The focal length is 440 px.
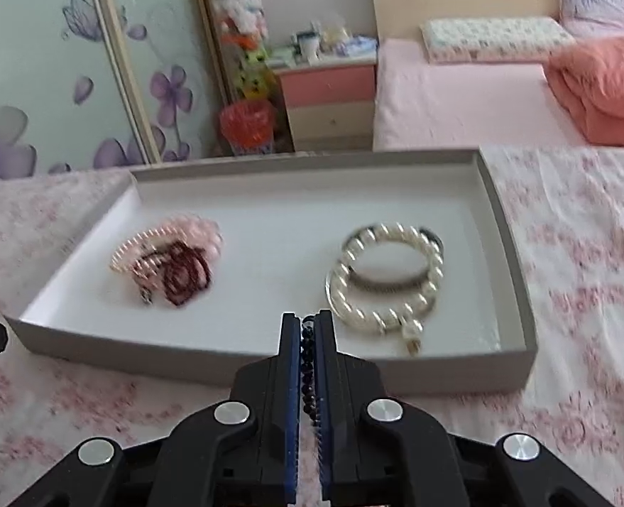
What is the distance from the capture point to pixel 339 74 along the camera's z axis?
183.7 centimetres

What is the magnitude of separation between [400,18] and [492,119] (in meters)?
1.04

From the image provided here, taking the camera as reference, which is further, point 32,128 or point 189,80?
point 189,80

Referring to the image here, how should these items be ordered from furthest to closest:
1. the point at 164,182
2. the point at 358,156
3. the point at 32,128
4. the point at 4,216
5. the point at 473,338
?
the point at 32,128, the point at 4,216, the point at 164,182, the point at 358,156, the point at 473,338

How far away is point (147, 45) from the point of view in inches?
62.09

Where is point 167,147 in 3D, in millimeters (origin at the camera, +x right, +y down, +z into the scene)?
(-623, -449, 1773)

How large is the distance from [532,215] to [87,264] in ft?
1.19

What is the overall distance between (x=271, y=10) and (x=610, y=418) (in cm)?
229.6

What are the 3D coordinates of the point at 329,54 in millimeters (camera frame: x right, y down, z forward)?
(81, -914, 1873)

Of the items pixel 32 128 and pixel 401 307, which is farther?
pixel 32 128

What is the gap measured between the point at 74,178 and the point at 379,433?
0.56m

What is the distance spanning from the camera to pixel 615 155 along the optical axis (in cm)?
35.1

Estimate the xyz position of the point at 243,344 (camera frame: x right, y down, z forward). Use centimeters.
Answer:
(-4.0, 5.4, 25.5)

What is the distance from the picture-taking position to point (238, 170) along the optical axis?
38.4 centimetres

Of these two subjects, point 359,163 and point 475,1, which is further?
point 475,1

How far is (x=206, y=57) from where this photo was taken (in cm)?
208.8

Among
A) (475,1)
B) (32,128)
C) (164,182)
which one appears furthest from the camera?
(475,1)

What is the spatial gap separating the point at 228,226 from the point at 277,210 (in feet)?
0.14

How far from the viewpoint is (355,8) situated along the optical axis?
1937mm

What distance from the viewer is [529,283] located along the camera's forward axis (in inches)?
9.93

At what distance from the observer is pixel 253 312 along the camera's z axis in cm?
27.5

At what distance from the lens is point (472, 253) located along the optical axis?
11.08 inches

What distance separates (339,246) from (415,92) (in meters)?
1.23
